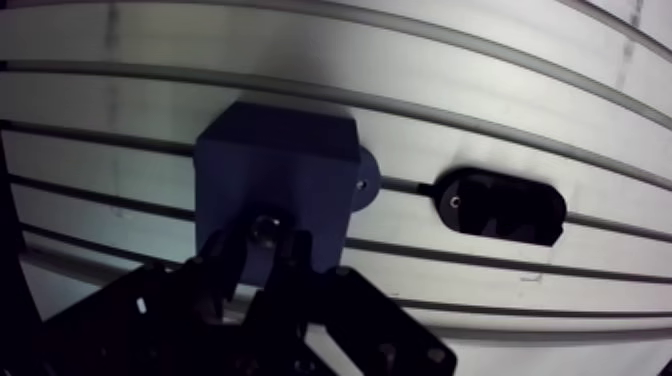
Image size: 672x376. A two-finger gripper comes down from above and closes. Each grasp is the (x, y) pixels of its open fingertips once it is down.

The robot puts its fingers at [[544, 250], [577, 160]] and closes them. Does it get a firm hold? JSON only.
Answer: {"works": false, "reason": "slips"}

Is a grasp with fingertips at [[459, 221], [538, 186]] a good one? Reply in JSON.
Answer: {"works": false, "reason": "slips"}

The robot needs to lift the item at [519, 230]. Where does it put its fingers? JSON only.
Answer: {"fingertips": [[505, 245], [509, 160]]}

